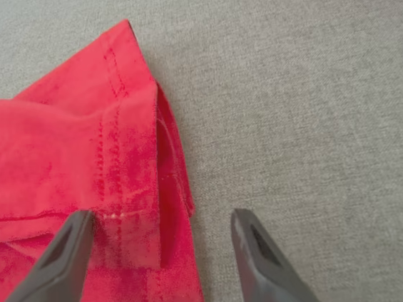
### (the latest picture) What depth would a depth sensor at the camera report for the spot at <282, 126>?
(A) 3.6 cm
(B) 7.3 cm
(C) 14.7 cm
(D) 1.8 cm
C

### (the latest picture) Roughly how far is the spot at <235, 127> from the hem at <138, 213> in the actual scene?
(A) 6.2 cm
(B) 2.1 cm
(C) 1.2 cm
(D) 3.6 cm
A

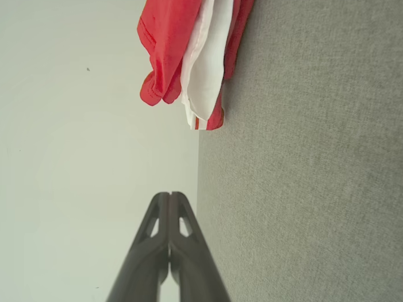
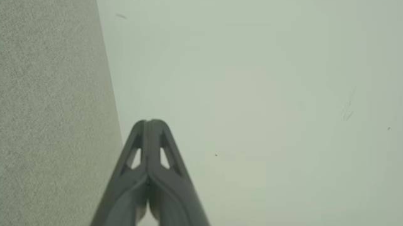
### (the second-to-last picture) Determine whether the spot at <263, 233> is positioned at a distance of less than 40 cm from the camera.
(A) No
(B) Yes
B

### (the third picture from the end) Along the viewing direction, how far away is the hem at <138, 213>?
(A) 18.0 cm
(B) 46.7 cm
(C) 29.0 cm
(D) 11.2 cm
D

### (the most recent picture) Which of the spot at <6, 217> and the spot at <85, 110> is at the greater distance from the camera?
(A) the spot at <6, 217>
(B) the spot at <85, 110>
B

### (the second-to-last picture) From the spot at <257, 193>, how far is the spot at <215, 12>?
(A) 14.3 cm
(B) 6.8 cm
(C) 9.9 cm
A

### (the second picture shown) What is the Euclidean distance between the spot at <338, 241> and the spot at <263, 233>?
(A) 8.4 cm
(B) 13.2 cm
A

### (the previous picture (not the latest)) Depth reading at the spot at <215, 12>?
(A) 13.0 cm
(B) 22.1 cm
B

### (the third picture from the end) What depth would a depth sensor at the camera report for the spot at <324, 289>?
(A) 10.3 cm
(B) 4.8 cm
A

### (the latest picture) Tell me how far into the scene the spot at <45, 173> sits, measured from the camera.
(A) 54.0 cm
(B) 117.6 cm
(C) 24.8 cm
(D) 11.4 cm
C

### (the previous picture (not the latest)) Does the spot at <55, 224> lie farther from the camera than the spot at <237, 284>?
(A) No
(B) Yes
B

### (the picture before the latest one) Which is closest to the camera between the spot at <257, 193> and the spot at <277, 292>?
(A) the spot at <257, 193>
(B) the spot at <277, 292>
B

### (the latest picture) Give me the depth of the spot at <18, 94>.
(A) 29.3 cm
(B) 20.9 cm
B

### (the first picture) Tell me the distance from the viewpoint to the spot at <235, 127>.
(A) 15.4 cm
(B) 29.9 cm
A

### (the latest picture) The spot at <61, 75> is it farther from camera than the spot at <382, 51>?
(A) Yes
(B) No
B

